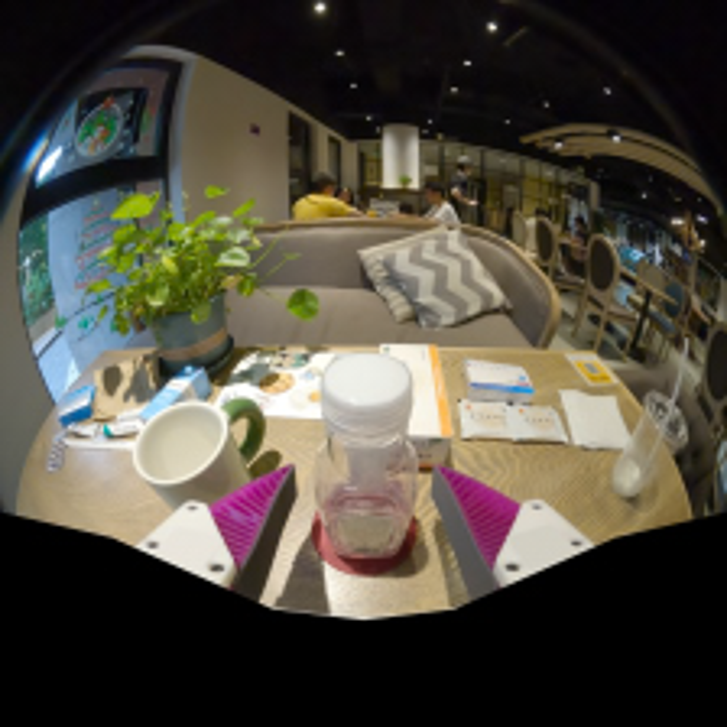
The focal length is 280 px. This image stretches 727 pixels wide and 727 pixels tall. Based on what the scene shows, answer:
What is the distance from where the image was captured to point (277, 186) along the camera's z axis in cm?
255.5

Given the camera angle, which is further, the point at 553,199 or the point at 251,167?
the point at 553,199

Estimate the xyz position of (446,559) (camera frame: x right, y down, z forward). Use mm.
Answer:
(67, 160, 181)

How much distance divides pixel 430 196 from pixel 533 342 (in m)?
2.034

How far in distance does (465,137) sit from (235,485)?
20.834 feet

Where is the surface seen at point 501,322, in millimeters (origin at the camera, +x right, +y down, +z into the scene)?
(530, -153, 998)

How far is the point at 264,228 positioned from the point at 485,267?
107.3 cm

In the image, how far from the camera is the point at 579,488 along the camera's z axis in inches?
8.47

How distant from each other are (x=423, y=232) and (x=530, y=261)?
49.8cm

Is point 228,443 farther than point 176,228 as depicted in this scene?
No

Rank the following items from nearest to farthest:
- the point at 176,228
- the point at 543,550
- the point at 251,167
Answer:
the point at 543,550
the point at 176,228
the point at 251,167

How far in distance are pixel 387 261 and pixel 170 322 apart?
3.045ft

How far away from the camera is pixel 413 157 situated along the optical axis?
3.896 m

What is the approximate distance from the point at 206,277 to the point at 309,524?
13.38 inches

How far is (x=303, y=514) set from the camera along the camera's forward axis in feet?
0.726

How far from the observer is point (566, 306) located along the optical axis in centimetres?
270.2

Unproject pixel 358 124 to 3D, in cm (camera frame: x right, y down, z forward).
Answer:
(-10.6, -469.9, 409.9)

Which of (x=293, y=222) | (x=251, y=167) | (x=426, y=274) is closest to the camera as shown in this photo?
(x=426, y=274)

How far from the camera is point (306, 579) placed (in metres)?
0.169

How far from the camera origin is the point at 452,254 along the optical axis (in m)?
1.046

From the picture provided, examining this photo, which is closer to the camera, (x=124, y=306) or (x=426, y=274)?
(x=124, y=306)

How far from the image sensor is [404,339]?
3.008 feet

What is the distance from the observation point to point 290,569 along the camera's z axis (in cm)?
17.5
